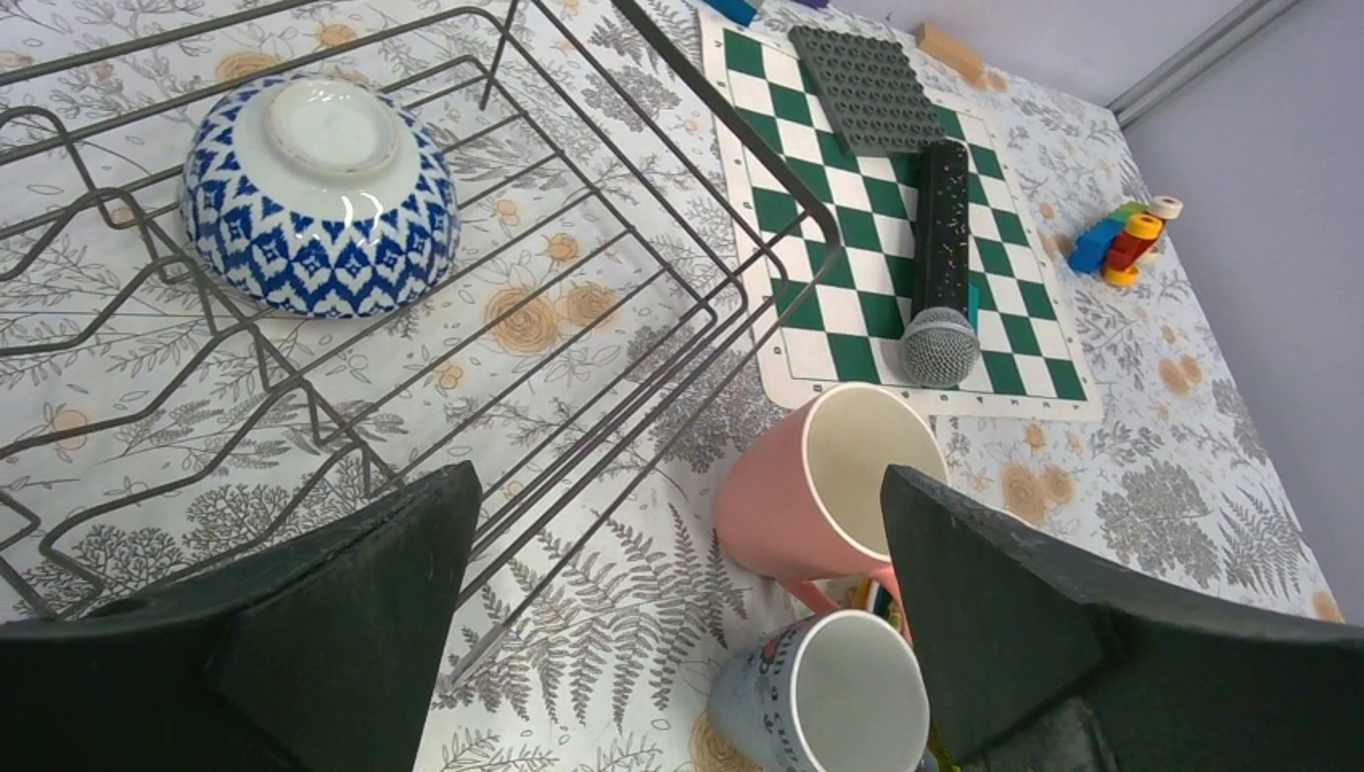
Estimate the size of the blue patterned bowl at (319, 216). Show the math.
Physical span ~ 9.7 cm
Edges: (320, 78), (320, 316)
Apparent span = 316 - 78 = 238 px
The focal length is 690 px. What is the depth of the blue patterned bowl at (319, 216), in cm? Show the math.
Depth = focal length * physical span / apparent span = 690 * 9.7 / 238 = 28.1 cm
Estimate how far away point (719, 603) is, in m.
0.36
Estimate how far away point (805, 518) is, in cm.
28.9
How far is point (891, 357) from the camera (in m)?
0.48
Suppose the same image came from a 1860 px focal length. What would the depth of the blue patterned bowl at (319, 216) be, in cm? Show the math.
Depth = focal length * physical span / apparent span = 1860 * 9.7 / 238 = 75.8 cm
